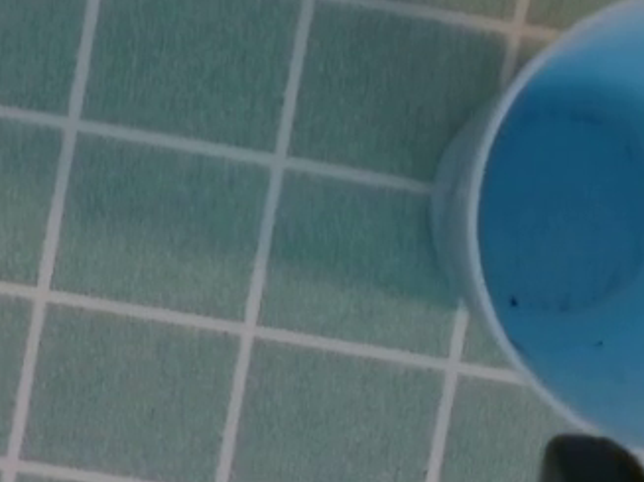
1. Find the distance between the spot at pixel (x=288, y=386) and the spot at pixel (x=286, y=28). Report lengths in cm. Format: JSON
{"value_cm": 8.2}
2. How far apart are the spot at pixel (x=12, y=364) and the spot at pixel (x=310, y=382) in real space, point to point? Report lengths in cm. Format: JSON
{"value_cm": 6.8}
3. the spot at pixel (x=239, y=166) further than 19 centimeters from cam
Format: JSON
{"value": true}
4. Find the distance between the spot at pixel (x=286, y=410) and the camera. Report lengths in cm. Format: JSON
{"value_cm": 27.6}
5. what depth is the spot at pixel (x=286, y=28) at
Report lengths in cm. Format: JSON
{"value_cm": 27.4}
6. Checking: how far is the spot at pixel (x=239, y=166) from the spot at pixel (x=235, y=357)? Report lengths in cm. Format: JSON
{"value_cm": 4.4}
